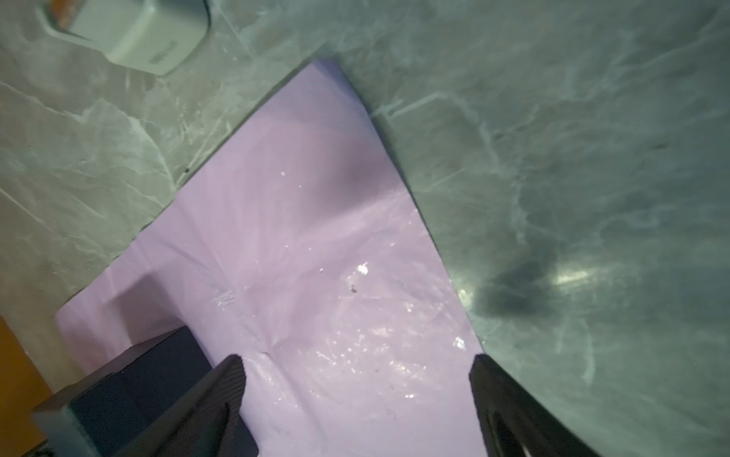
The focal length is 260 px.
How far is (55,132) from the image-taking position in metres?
0.21

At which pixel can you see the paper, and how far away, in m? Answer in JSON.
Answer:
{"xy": [316, 237], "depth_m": 0.134}

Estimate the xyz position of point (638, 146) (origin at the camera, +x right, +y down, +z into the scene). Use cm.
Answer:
(8.3, -2.1, 7.6)

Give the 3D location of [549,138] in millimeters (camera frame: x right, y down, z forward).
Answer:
(63, -25, 84)

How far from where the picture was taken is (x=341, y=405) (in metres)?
0.17

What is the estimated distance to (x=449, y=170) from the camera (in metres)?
0.10

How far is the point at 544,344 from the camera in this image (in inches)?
4.07

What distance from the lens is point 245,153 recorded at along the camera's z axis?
0.449 ft

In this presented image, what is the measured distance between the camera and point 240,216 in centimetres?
15.3

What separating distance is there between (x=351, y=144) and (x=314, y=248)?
55mm

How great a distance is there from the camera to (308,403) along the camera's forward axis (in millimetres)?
180

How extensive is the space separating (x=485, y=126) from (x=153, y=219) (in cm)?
22.4

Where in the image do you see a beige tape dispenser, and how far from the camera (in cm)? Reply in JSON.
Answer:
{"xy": [145, 31], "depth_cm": 11.1}

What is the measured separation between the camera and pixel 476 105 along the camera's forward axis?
8.9 cm

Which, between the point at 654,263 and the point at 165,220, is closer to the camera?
the point at 654,263

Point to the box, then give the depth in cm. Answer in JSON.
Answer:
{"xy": [137, 387], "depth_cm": 17.8}

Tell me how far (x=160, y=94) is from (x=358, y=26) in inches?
5.06

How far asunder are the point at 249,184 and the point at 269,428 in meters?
0.19

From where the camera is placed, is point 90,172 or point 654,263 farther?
point 90,172
